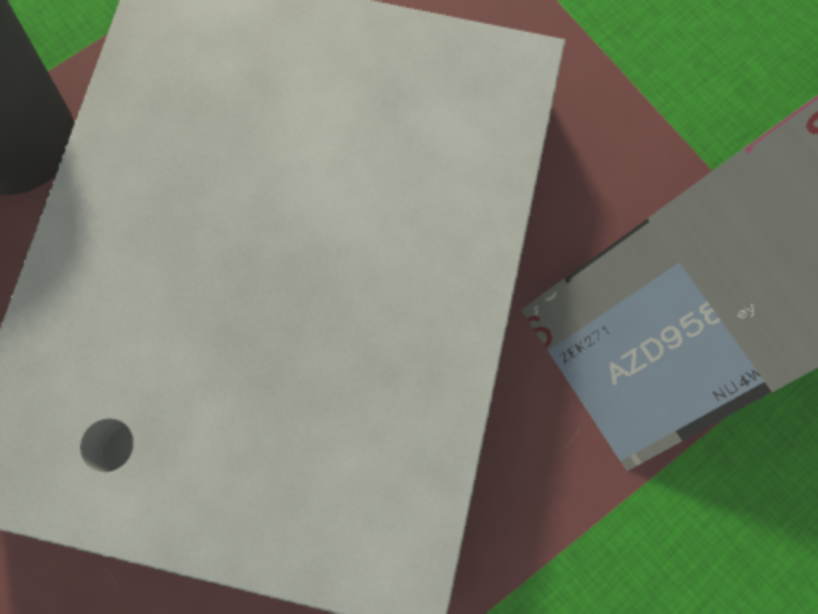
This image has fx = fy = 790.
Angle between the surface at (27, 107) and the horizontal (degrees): 83
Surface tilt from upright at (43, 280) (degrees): 90
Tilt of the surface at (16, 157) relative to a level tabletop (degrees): 83
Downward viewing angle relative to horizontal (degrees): 76
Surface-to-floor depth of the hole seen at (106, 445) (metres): 0.021
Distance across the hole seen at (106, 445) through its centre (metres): 0.017
